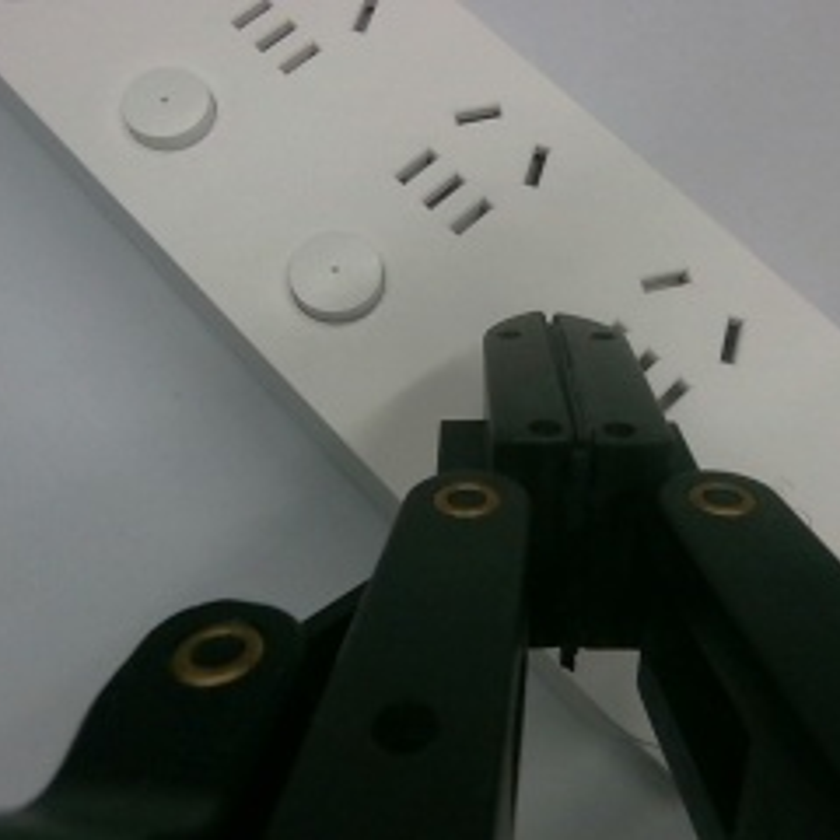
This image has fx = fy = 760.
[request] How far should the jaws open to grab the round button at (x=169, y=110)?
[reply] ~1.4 cm
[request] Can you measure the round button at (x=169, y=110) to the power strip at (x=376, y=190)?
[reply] ~3.6 cm
